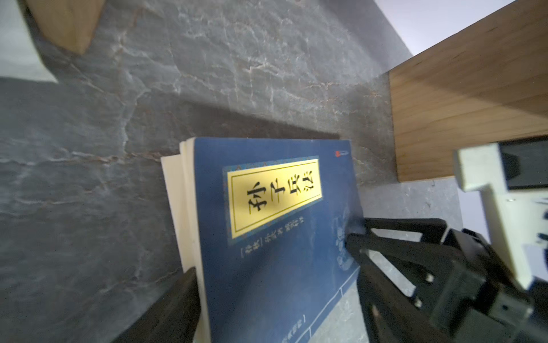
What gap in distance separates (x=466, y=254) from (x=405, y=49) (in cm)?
47.8

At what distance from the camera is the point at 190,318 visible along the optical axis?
0.081 m

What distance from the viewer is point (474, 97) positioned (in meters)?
0.255

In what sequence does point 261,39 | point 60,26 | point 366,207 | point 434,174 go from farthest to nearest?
point 434,174
point 366,207
point 261,39
point 60,26

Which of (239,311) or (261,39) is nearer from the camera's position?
(239,311)

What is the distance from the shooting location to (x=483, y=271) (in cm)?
12.0

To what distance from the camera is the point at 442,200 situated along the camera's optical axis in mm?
442

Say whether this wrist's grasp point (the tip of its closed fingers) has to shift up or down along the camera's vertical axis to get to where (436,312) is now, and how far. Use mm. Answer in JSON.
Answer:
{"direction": "down", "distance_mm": 40}

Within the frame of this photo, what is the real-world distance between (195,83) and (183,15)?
48 millimetres

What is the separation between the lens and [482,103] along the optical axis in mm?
248

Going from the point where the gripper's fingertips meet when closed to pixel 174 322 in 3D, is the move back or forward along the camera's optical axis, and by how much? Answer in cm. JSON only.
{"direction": "back", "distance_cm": 2.5}

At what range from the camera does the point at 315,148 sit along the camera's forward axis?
0.525 feet

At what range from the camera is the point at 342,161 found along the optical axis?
0.630 ft

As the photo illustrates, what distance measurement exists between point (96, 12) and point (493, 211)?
26.8 centimetres

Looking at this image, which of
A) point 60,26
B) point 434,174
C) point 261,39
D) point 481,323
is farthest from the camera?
point 434,174

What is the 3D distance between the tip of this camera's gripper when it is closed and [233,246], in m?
0.026

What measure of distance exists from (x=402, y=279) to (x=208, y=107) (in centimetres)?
31.7

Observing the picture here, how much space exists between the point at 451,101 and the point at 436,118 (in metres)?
0.025

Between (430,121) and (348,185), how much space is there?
202 mm

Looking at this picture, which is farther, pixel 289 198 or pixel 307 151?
pixel 307 151

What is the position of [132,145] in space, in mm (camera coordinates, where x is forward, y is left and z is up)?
(108, 81, 12)

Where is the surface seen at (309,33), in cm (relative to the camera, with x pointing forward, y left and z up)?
(22.6, -3.7, 14.8)

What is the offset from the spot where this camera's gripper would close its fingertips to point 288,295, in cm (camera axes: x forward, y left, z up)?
(2.8, -0.8, -2.4)

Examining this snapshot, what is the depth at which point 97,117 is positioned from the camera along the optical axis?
101 millimetres

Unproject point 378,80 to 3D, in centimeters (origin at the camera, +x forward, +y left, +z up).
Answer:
(32.7, -17.1, 14.1)

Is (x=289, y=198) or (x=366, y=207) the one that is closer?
(x=289, y=198)

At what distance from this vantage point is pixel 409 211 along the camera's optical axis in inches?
12.66
